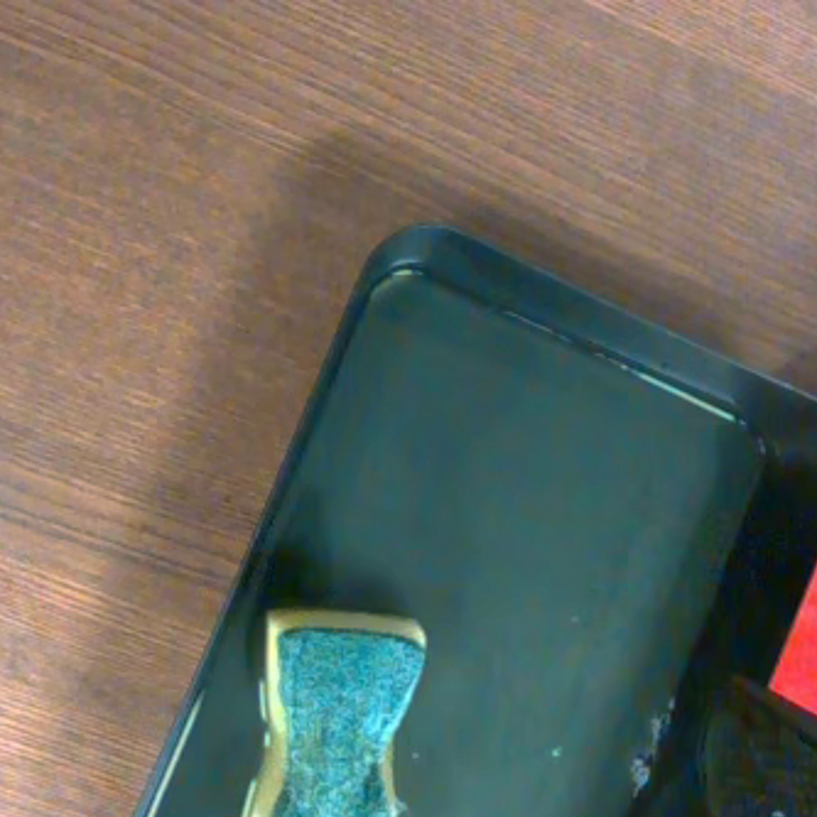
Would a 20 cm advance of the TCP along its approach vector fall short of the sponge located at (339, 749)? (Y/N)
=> N
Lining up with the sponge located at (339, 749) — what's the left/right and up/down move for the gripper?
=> Needs 0.8 cm to the right and 13.7 cm down to point at the sponge located at (339, 749).
